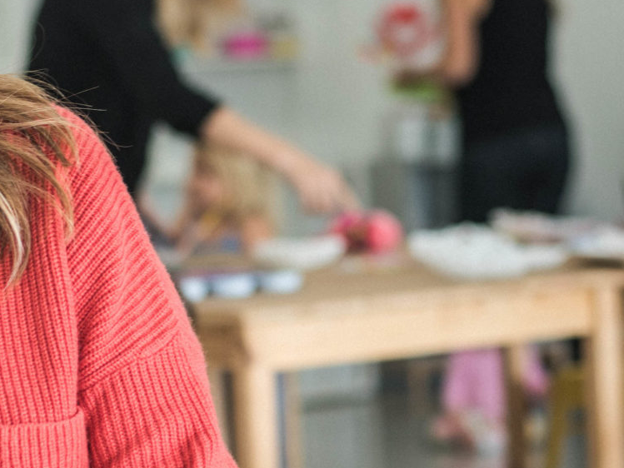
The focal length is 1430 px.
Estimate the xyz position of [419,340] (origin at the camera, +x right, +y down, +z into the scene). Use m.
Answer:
(0.16, 0.16, 2.17)

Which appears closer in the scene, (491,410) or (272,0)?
(491,410)

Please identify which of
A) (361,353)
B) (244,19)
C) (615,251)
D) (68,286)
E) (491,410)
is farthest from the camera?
(244,19)

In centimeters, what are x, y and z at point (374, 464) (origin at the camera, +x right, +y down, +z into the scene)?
(18, 67, 420)

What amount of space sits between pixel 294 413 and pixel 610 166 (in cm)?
202

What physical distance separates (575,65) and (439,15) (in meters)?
1.17

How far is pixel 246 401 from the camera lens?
6.72ft

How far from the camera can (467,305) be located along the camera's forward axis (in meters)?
2.22

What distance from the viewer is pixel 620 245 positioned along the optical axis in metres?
2.51

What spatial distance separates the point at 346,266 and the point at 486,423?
1.93 meters

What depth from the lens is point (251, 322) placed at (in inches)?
80.0

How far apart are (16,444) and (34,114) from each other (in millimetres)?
272

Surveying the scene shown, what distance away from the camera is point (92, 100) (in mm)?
2580

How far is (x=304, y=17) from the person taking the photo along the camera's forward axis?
5434 mm

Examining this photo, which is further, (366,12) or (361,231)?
(366,12)

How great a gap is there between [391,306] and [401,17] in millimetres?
3767

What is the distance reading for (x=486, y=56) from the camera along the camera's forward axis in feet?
14.5

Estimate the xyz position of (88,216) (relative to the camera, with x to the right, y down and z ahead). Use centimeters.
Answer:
(-17, -1, 106)

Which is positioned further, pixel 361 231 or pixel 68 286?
pixel 361 231

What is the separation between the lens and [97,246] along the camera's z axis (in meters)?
1.05

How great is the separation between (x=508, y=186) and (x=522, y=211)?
3.8 inches

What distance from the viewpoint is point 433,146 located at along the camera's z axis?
5.30m

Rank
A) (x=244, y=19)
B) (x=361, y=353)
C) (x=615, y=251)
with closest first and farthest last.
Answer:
1. (x=361, y=353)
2. (x=615, y=251)
3. (x=244, y=19)
